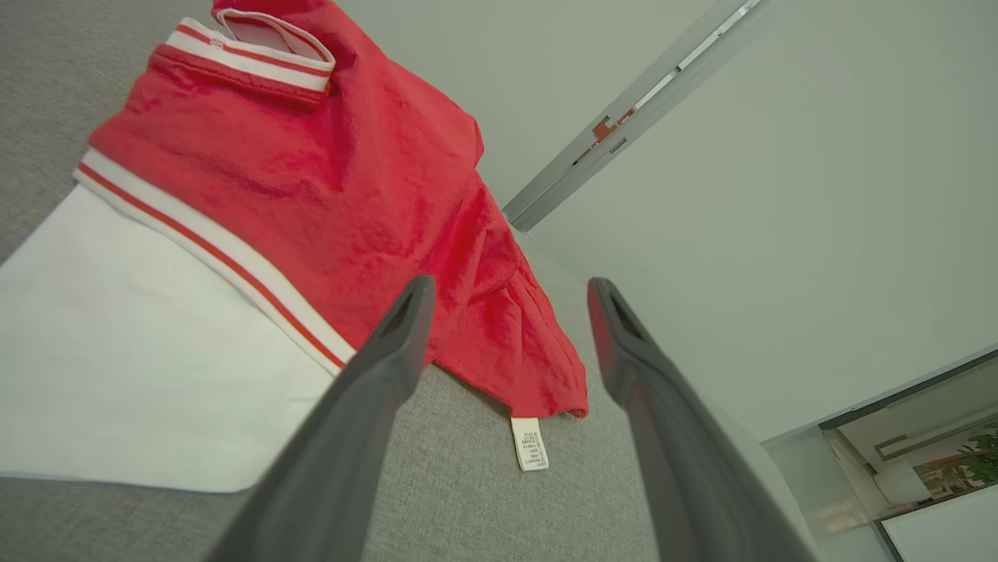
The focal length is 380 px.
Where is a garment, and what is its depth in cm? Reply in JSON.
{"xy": [289, 162], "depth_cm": 19.5}
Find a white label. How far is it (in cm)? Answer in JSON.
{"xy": [532, 455], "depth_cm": 23.8}
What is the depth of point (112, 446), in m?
0.122
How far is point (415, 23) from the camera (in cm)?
59.5
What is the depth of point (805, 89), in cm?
58.0
